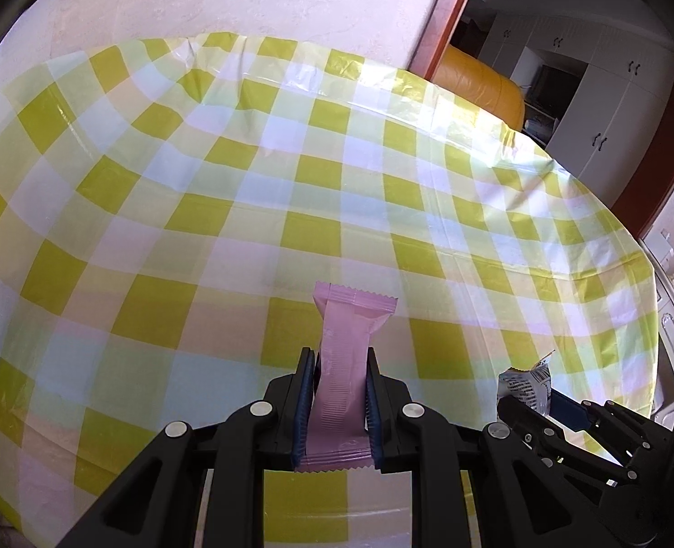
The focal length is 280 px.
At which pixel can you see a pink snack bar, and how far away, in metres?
(344,372), 0.101 metres

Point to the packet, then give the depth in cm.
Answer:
[527, 386], 13.9 cm

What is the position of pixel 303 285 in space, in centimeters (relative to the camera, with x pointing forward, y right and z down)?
(22.1, -2.7, 0.9)

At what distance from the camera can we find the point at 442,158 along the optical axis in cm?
40.9

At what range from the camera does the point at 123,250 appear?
18.8cm

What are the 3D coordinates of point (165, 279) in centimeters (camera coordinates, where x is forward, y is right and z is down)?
(18.7, -13.3, 0.3)

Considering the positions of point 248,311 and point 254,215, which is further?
point 254,215

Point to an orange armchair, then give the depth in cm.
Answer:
[481, 86], 96.6 cm

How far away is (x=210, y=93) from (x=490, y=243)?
459mm

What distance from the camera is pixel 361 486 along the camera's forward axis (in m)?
0.129

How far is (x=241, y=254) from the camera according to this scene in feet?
0.738

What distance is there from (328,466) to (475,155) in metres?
0.518

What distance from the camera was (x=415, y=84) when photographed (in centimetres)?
37.8

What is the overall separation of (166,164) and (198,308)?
185 mm

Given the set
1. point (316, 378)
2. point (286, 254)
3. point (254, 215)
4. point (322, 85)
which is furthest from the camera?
point (322, 85)

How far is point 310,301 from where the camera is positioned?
21.3cm

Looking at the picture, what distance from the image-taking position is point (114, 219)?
7.78 inches

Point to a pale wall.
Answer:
(201, 14)

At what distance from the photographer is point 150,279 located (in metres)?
0.183

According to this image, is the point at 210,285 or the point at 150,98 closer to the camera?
the point at 210,285

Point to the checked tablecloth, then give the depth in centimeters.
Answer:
(246, 190), 28.0 centimeters

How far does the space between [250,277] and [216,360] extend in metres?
0.074
